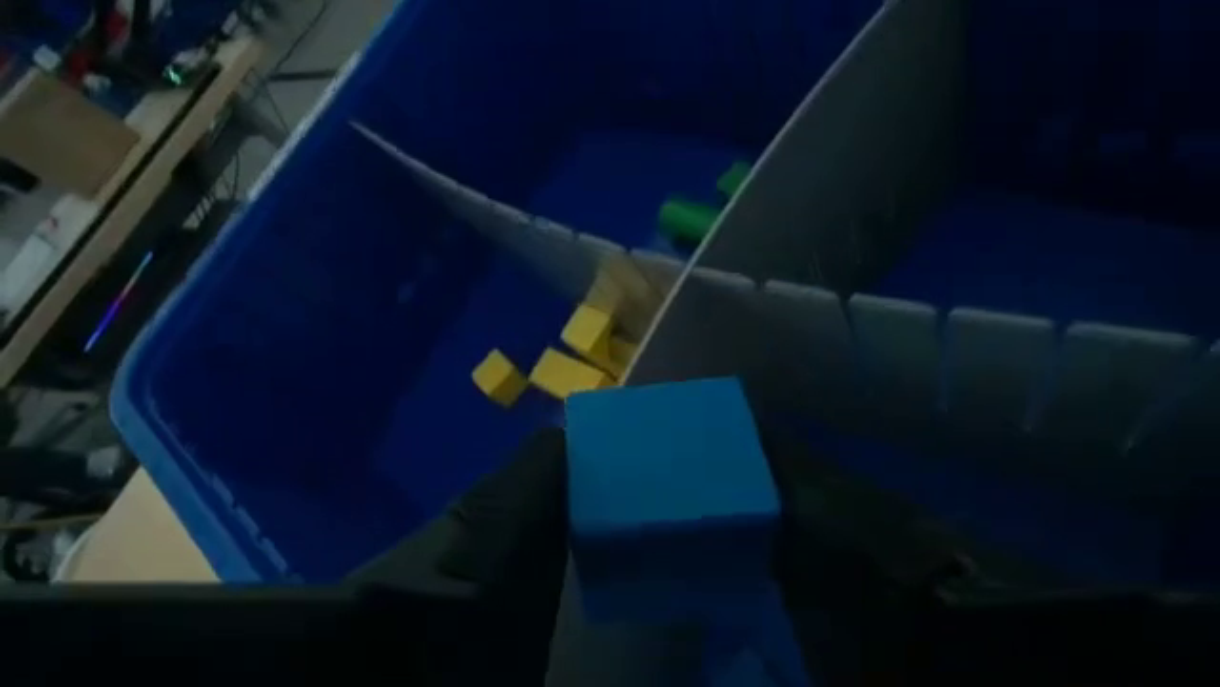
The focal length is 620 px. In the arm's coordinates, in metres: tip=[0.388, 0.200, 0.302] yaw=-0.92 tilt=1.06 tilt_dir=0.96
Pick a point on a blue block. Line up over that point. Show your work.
Blue block: pixel (666, 458)
Where the gripper would land: (671, 456)
Offset right in the image: about 0.004 m
Offset up in the image: about -0.007 m
Image right, in the arm's axes = (cos(yaw), sin(yaw)) = (cos(-0.92), sin(-0.92)) = (0.606, -0.796)
Image up, in the arm's axes = (-sin(yaw), cos(yaw)) = (0.796, 0.606)
Move = offset right * image right + offset up * image up = 0.004 * (0.606, -0.796) + (-0.007) * (0.796, 0.606) = (-0.003, -0.007) m
Target = tip + move = (0.388, 0.200) + (-0.003, -0.007) = (0.385, 0.193) m
Length of the move = sqrt((-0.003)^2 + (-0.007)^2) = 0.008 m
Lined up to begin with (within 0.02 m)? 0.008 < 0.02, so yes
